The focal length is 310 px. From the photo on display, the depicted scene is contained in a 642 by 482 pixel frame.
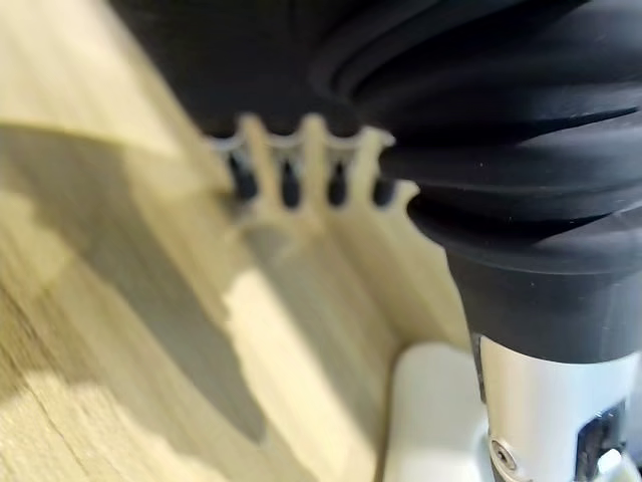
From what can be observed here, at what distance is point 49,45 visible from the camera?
0.16 metres

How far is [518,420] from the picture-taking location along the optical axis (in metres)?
0.10

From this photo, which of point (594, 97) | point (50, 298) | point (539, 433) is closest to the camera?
point (594, 97)

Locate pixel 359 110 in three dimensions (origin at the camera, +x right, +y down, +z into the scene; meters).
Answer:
(0.008, -0.036, 0.076)

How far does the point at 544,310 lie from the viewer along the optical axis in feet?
0.25

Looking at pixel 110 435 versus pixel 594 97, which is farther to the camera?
pixel 110 435

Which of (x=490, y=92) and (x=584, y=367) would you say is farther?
(x=584, y=367)

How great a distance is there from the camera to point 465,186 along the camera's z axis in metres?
0.06

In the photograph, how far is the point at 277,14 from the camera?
60 mm

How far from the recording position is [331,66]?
0.07m

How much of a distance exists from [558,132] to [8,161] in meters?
0.21

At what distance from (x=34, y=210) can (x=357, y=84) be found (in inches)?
6.59

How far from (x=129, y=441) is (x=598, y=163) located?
204mm

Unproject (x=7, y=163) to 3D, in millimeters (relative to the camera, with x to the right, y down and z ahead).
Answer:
(-151, -45, 146)

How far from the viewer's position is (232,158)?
14.9 cm

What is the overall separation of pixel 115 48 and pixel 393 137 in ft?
0.62

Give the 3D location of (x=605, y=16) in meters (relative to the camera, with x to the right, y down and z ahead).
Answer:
(0.041, -0.036, 0.045)

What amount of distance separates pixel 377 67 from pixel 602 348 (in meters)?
0.09

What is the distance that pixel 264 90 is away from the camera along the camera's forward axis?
0.278 ft

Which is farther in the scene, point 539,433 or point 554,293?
point 539,433

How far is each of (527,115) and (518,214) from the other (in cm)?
1.9

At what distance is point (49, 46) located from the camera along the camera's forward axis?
0.16 meters

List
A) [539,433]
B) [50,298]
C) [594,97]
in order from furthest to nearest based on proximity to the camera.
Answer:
1. [50,298]
2. [539,433]
3. [594,97]
